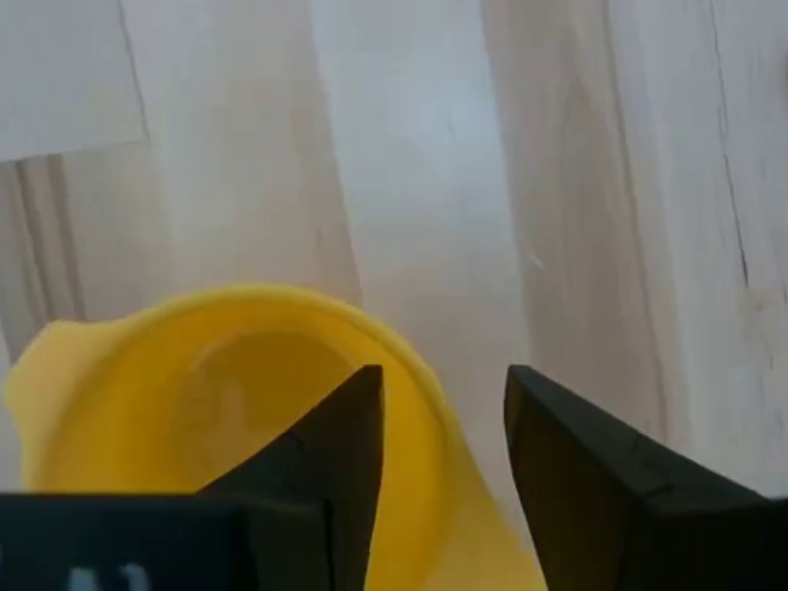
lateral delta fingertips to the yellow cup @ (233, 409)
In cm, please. It's 4.9 cm to the left.
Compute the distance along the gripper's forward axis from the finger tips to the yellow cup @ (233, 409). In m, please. 0.014 m along the approach axis.
